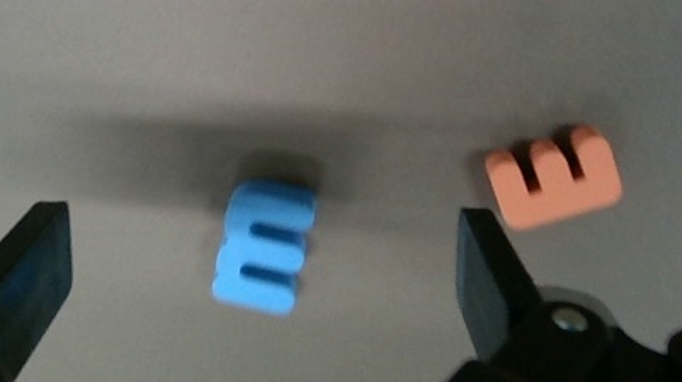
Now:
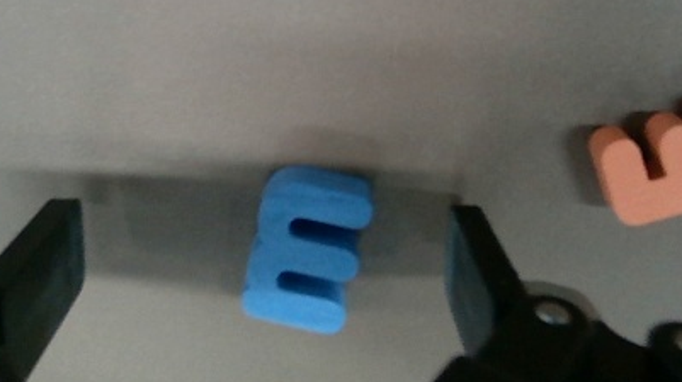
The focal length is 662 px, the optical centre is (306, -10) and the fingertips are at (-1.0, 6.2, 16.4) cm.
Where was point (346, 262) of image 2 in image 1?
[294, 256]
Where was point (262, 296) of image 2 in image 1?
[228, 284]
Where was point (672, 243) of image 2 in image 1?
[547, 244]
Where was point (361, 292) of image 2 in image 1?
[306, 280]
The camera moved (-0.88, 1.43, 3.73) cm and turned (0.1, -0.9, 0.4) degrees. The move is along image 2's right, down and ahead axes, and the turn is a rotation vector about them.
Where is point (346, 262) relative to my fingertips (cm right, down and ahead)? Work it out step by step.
Match in image 1: (294, 256)
Lens distortion: small
Corrected for the turn = (294, 256) rotated by (-0.1, 0.9, -0.4) degrees = (306, 257)
Disparity in x = 306 - 346 = -40 px
Pixels from centre = 306 - 306 = 0 px
Depth = (focal length · move right - pixels from centre · move ahead) / disparity = (662 · (-0.88) - 0 · 3.73) / (-40) = (-582.56 - 0) / (-40) = -582.56 / (-40) = 14.6 cm
Right of the camera = (x - centre x) · depth / focal length = (346 - 306) · 14.6 / 662 = 0.9 cm
Down from the camera = (y - centre y) · depth / focal length = (262 - (-10)) · 14.6 / 662 = 6.0 cm
From the fingertips = (right, down, depth) - fingertips = (0.9, 6.0, 14.6) - (-1.0, 6.2, 16.4) = (1.9, -0.2, -1.8) cm
Between the fingers? yes
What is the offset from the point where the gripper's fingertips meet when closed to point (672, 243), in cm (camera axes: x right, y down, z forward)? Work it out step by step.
Match in image 1: (547, 244)
Lens distortion: small
Corrected for the turn = (547, 244) rotated by (-0.1, 0.9, -0.4) degrees = (561, 245)
Disparity in x = 561 - 672 = -111 px
Pixels from centre = 561 - 306 = 255 px
Depth = (focal length · move right - pixels from centre · move ahead) / disparity = (662 · (-0.88) - 255 · 3.73) / (-111) = (-582.56 - 951.15) / (-111) = -1533.71 / (-111) = 13.8 cm
Right of the camera = (x - centre x) · depth / focal length = (672 - 306) · 13.8 / 662 = 7.6 cm
Down from the camera = (y - centre y) · depth / focal length = (243 - (-10)) · 13.8 / 662 = 5.3 cm
From the fingertips = (right, down, depth) - fingertips = (7.6, 5.3, 13.8) - (-1.0, 6.2, 16.4) = (8.6, -0.9, -2.6) cm
Between the fingers? no
